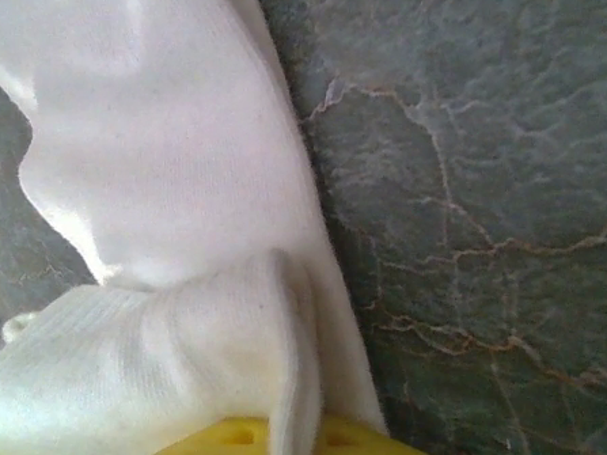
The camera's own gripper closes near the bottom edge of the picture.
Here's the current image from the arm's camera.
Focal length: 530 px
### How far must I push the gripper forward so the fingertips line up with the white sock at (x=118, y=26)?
1.3 inches

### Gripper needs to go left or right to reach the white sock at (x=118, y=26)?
Left

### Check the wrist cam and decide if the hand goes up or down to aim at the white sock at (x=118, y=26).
Up

